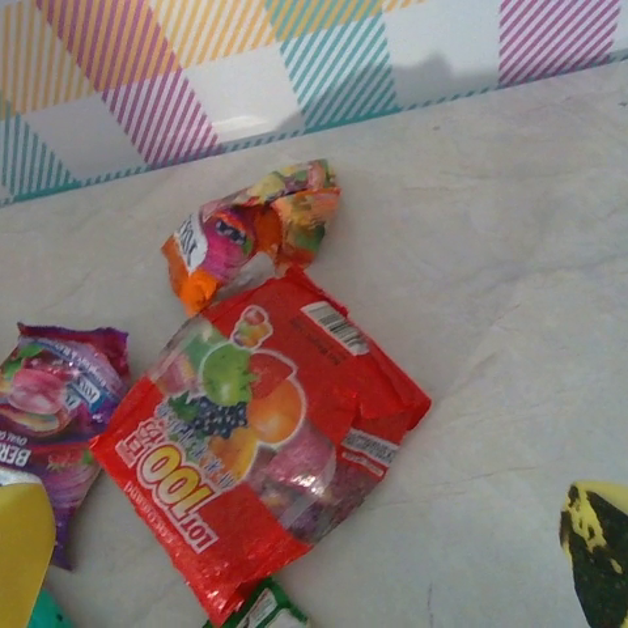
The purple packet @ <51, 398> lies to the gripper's left.
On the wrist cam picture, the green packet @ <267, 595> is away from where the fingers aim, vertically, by 7 inches down.
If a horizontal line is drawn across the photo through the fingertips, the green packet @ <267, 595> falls below it.
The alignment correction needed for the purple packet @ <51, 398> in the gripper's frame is 7 inches left and 6 inches down.
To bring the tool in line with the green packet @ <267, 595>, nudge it left.
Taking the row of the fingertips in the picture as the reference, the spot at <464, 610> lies below it.
